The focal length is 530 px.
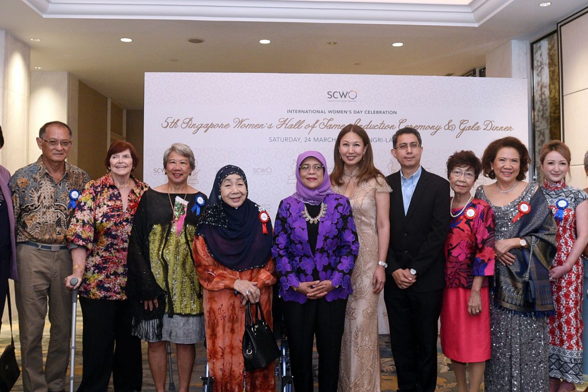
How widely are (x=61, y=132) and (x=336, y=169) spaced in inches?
66.3

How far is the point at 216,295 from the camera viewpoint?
291 cm

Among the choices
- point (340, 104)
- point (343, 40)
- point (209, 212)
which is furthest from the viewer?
point (343, 40)

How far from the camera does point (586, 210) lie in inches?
123

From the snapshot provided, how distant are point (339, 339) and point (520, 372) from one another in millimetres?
1061

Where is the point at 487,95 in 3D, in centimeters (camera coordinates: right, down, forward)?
(183, -95, 503)

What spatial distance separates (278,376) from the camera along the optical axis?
307 cm

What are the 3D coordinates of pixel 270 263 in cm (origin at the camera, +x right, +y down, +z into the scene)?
(-13, 37, 300)

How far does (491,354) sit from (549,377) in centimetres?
56

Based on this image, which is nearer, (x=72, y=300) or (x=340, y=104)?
(x=72, y=300)

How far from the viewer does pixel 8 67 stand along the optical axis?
5.93m

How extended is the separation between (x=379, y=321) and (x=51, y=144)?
340 centimetres

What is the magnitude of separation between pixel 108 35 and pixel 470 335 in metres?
4.95

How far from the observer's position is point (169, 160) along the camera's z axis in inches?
122

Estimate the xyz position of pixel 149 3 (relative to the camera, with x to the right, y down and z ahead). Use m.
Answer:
(-1.40, -1.87, 5.14)

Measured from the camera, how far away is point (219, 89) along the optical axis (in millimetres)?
4717

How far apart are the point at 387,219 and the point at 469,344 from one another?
843 mm

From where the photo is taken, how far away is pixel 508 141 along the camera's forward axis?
3089 millimetres

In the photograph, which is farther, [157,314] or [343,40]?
[343,40]

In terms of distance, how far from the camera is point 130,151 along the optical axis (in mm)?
3274

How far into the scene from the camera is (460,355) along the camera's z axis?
3095 mm

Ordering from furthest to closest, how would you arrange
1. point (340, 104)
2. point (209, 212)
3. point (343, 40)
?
1. point (343, 40)
2. point (340, 104)
3. point (209, 212)
